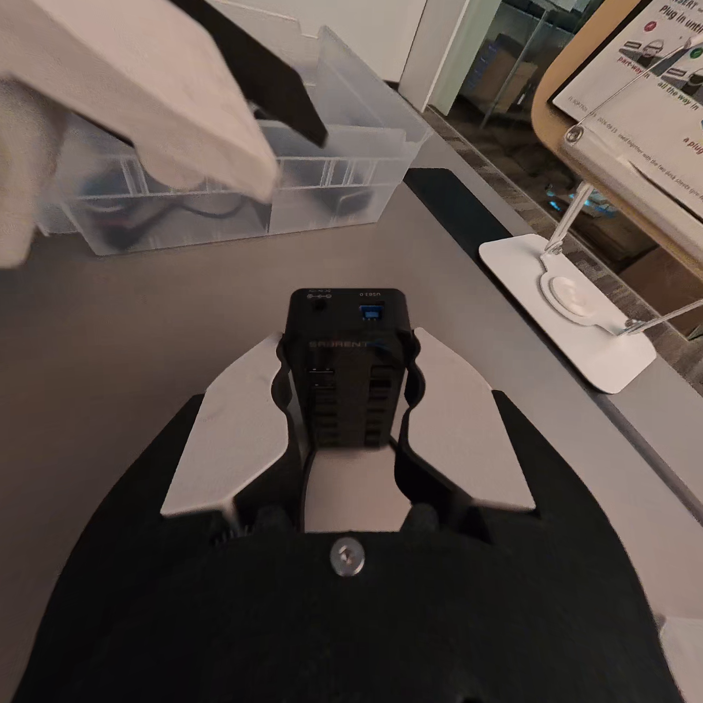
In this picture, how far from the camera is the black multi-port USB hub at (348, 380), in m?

0.131 metres.

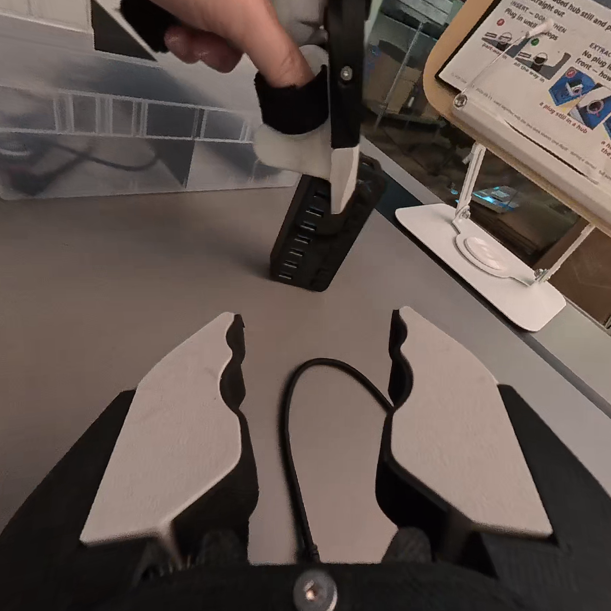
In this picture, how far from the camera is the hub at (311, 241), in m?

0.281 metres.

